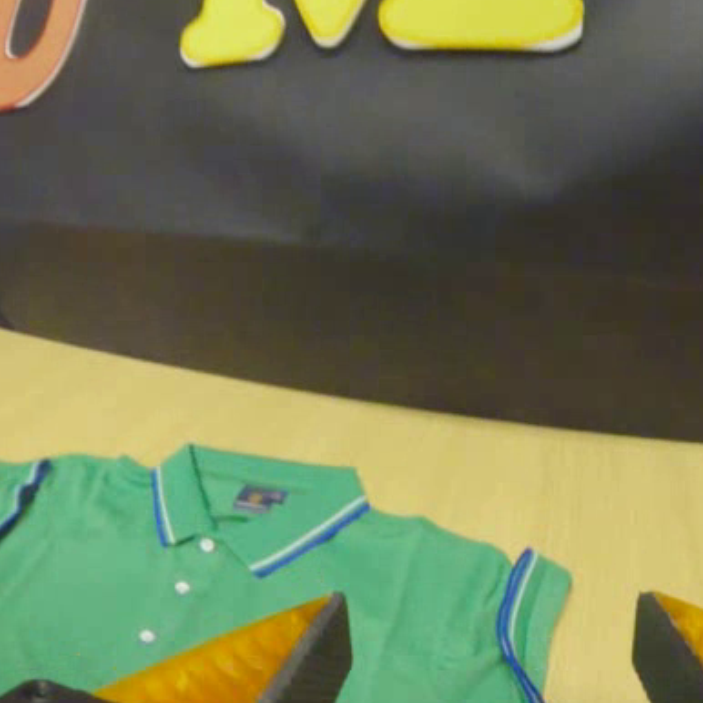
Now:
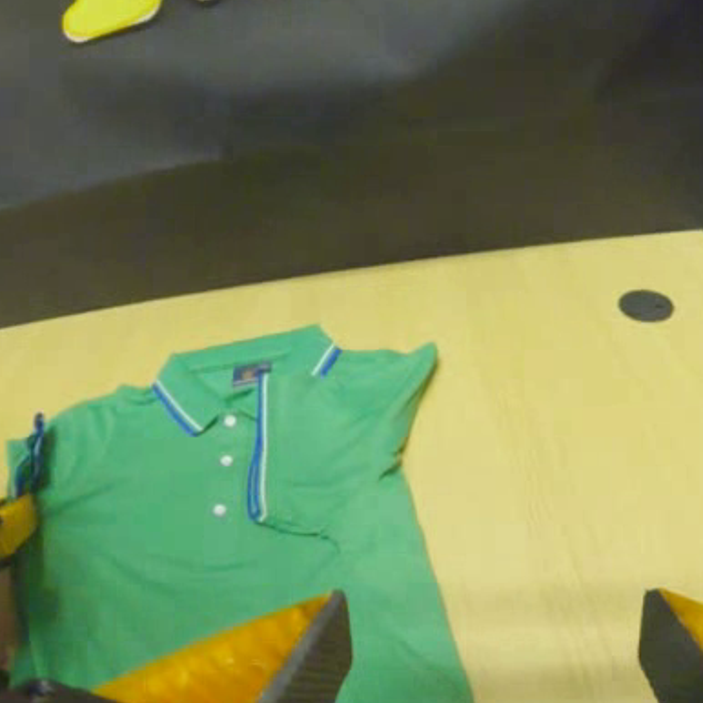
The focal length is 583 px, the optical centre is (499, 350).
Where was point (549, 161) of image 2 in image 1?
[695, 334]
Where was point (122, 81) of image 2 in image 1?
[227, 121]
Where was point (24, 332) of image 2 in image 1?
[76, 356]
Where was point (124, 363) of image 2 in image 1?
[142, 432]
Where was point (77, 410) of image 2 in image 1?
[72, 461]
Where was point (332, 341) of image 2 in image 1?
[364, 493]
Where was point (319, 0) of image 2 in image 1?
[452, 73]
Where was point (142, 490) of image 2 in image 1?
[76, 582]
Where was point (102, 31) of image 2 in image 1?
[217, 60]
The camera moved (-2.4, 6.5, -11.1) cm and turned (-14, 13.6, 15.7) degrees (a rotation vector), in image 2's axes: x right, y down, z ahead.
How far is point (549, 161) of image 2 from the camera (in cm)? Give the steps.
Match in image 1: (695, 334)
Lens distortion: too large to triangulate
Estimated depth ≈ 53.9 cm
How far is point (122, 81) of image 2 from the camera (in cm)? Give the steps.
Match in image 1: (227, 121)
Lens distortion: too large to triangulate
Estimated depth ≈ 39.1 cm
